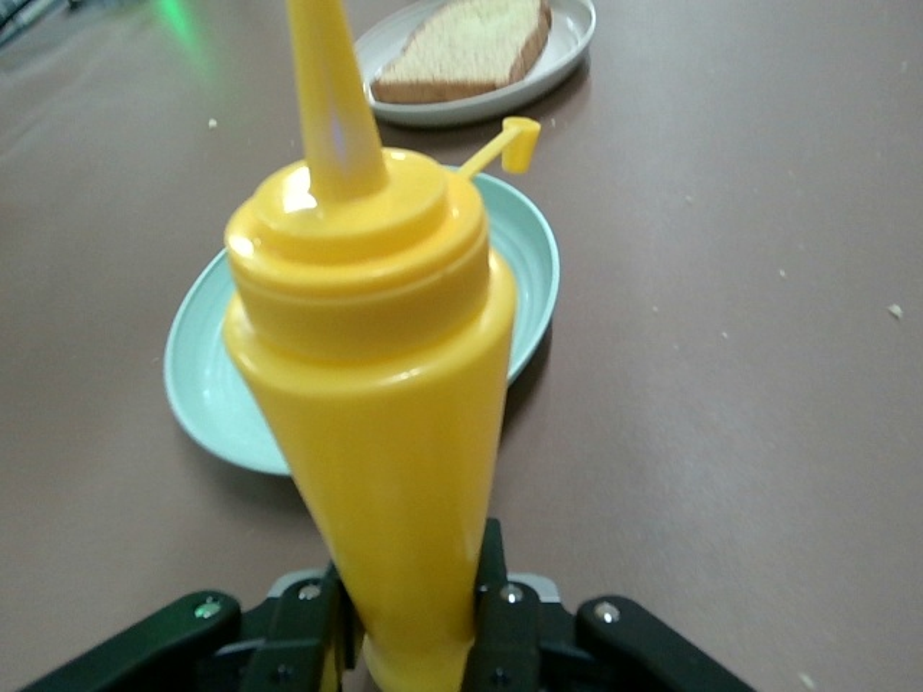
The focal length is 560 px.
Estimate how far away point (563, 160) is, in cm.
34.7
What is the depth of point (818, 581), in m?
0.179
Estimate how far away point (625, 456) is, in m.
0.219
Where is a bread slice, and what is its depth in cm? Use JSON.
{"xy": [476, 46], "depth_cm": 41.9}
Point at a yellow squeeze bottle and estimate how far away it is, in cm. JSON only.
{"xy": [372, 306], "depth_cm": 7.2}
